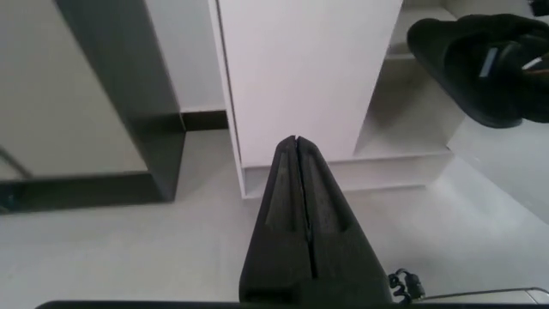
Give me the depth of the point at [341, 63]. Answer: 40.3 cm from the camera.
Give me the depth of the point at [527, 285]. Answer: 54.6 cm from the camera.
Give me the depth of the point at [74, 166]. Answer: 50.4 cm from the camera.
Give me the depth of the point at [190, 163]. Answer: 70.9 cm from the camera.
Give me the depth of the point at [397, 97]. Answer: 67.2 cm from the camera.
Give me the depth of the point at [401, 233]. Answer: 60.5 cm from the camera.
